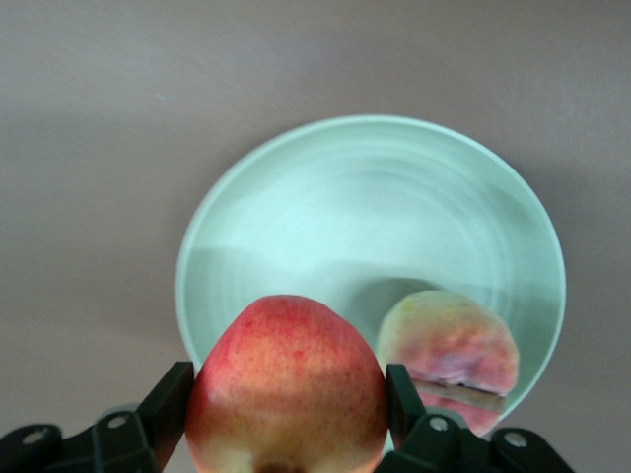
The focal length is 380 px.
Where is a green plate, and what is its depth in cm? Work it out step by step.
Pixel: (353, 214)
Endpoints: (189, 225), (564, 283)
Apparent size = √((564 - 189)² + (283 - 225)²) = 379 px
True size ≈ 21.7 cm
Distance = focal length × true size / apparent size = 380 × 21.7 / 379 = 21.8 cm
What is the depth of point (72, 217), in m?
0.248
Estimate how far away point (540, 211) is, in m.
0.207
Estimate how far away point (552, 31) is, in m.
0.201
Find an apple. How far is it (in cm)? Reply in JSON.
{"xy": [288, 399], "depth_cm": 11.8}
